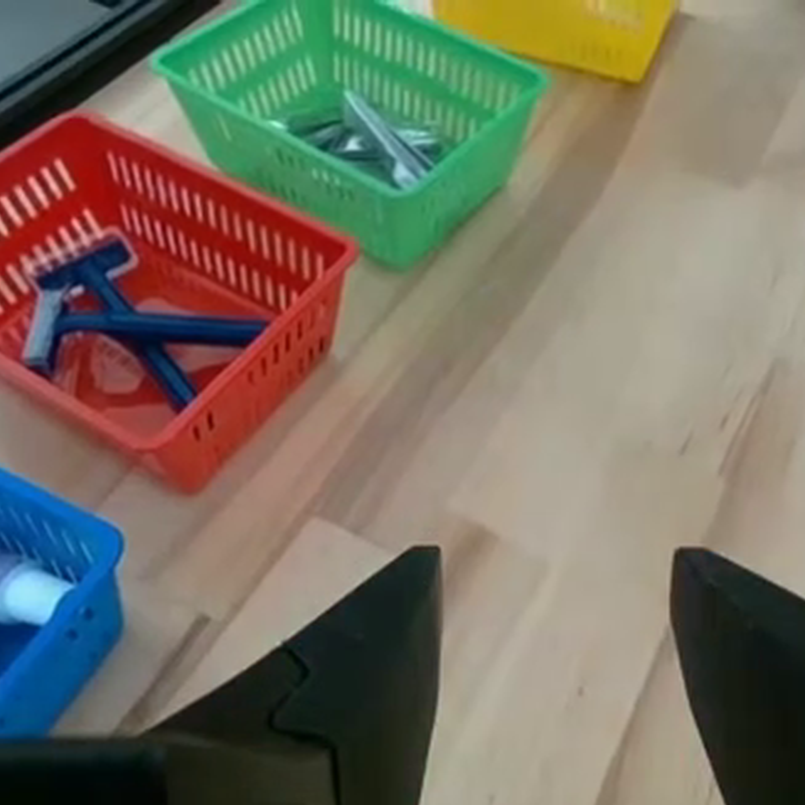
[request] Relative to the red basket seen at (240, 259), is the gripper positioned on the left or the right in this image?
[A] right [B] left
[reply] A
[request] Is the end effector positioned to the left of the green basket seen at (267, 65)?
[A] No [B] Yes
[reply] A
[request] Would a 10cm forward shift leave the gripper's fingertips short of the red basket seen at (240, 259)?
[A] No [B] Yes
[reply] B
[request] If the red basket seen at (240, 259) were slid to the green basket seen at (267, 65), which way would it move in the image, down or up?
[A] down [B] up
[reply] B
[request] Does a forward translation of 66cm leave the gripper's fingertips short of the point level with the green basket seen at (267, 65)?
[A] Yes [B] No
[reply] B
